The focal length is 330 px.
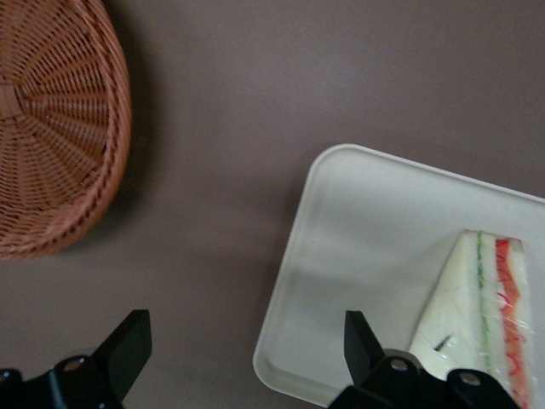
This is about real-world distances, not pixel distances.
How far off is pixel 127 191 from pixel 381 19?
28.0cm

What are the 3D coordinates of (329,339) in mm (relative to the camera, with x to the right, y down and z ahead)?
(56, 134, 337)

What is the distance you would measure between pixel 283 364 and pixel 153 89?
0.306 metres

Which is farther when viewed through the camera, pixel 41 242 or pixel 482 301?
pixel 41 242

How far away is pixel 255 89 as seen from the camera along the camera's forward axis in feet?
0.963

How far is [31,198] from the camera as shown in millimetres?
339

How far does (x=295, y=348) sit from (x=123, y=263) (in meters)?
0.205

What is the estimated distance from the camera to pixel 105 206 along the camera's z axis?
0.926ft

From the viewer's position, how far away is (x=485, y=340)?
23.6 cm

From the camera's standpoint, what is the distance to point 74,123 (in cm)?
31.2

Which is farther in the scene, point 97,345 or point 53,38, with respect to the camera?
point 97,345

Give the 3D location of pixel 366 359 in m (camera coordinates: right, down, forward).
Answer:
(0.032, 0.052, 0.113)

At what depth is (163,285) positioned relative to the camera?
0.354 metres

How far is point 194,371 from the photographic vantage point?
0.373m

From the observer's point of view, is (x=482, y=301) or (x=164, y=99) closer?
(x=482, y=301)

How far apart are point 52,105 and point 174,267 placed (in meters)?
0.196

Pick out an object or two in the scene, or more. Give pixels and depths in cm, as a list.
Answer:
- sandwich (480, 311): 24.8 cm
- basket (51, 128): 31.7 cm

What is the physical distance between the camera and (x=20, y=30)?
0.301 meters
